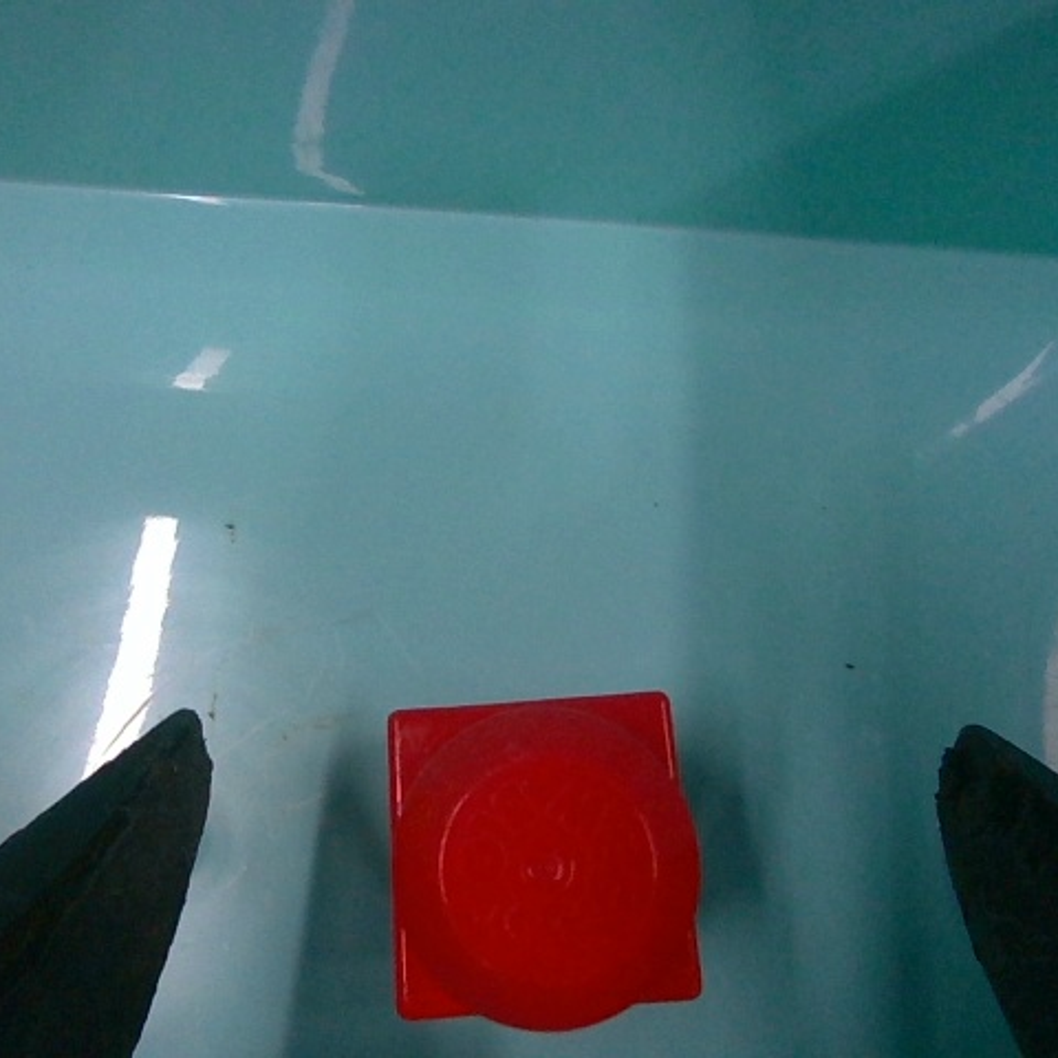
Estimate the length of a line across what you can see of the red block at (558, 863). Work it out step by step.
Real span ≈ 2.7 cm
Edges: (390, 870), (699, 858)
Span in pixels = sqrt((699 - 390)^2 + (870 - 858)^2) = 309 px
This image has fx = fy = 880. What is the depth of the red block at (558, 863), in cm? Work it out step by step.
Distance = focal length * real span / span in pixels = 880 * 2.7 / 309 = 7.7 cm
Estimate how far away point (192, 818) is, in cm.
9.5
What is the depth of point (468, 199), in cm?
14.8
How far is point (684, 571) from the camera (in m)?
0.13
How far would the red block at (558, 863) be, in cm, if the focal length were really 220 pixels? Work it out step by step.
Distance = focal length * real span / span in pixels = 220 * 2.7 / 309 = 1.9 cm
